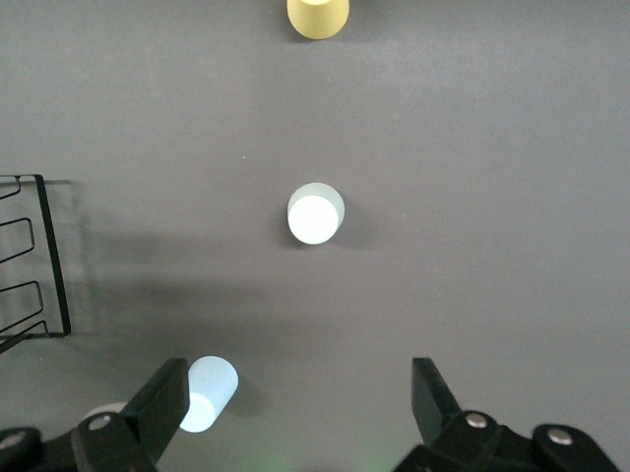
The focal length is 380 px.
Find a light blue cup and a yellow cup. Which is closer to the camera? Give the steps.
Light blue cup: pixel (208, 394), depth ≈ 48.9 cm
Yellow cup: pixel (317, 15), depth ≈ 41.1 cm
Depths: 41.1 < 48.9
Closer: yellow cup
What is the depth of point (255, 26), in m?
0.469
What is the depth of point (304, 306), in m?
0.541
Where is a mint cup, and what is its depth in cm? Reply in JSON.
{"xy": [315, 213], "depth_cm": 42.7}
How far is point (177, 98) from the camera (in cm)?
48.9
